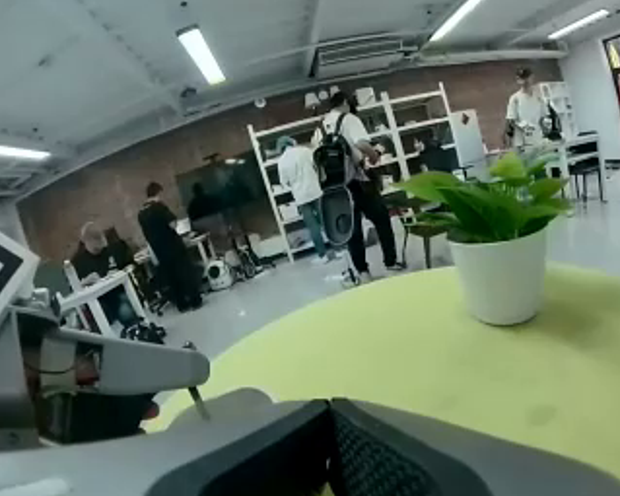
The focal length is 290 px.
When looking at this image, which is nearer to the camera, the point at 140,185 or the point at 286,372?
the point at 286,372

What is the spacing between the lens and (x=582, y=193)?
241.9 cm

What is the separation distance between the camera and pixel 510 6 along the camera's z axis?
2.65m

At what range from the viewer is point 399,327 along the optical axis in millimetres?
338

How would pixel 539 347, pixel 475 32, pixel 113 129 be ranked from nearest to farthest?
1. pixel 539 347
2. pixel 475 32
3. pixel 113 129

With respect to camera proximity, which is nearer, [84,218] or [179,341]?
[179,341]

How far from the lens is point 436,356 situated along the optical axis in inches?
10.31

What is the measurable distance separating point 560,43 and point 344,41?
3.67m

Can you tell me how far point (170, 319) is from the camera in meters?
3.04

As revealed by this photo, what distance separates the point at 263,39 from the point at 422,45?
214.6 cm

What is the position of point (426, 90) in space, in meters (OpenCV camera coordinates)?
(1.721, -2.390, 3.932)

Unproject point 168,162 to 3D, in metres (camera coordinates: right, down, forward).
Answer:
(-2.176, -1.310, 4.222)

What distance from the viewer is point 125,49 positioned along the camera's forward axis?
2.31 meters

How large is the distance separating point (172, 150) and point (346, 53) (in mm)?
2881

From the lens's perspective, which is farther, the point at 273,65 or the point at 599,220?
the point at 273,65

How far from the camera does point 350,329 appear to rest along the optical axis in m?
0.37

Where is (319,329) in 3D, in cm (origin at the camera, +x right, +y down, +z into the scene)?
(1.3, 11.5, 40.3)

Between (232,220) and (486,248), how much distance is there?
13.979 ft

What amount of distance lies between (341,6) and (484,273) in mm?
3570

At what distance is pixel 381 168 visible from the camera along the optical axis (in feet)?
13.21

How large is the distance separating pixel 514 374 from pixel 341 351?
0.19 meters

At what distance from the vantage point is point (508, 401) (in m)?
0.18

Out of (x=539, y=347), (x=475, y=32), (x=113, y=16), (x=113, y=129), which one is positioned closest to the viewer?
(x=539, y=347)
